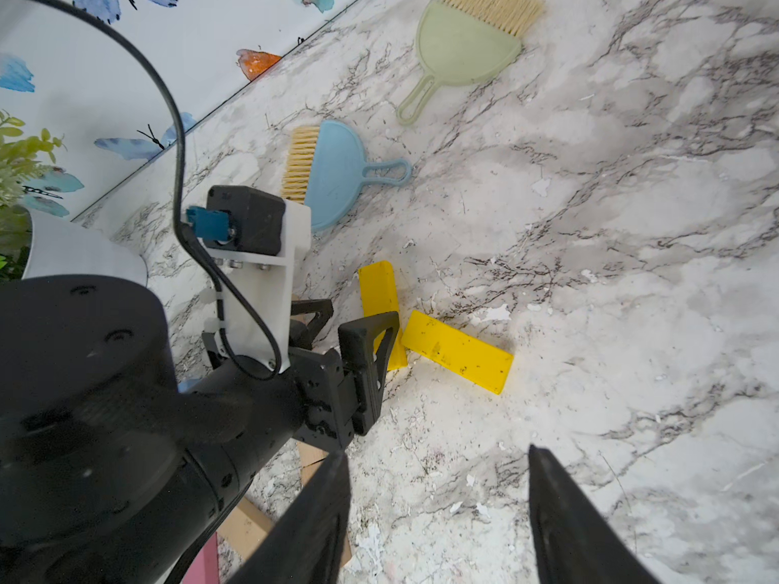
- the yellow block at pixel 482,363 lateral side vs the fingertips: Right
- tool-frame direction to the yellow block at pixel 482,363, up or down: Down
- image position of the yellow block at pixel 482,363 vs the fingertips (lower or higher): Higher
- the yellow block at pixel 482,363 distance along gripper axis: 14.5 cm
